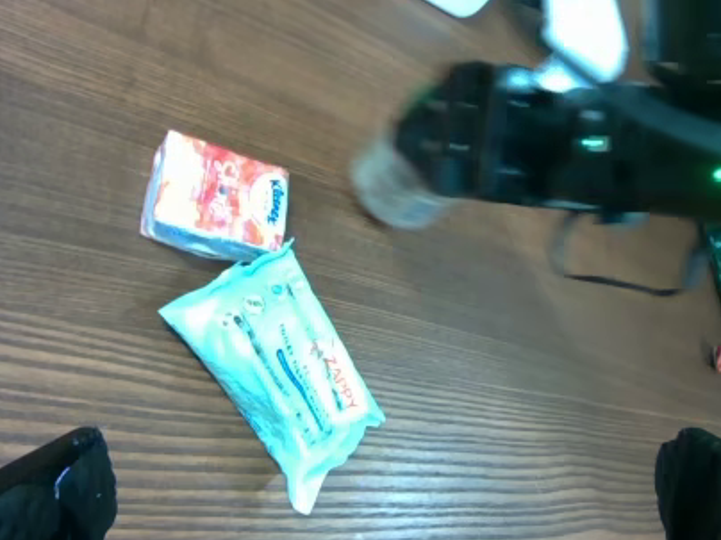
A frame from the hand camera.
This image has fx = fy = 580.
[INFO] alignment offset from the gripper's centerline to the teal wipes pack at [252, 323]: Left 2.8in; down 3.5in
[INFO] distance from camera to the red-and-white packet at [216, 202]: 12.0in
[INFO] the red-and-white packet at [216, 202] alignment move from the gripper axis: Left 3.7in; down 1.5in
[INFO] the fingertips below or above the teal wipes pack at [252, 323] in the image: Below
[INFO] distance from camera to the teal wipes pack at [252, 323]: 11.5in
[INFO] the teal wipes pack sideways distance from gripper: Left 2.8in
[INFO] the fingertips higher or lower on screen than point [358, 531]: Higher
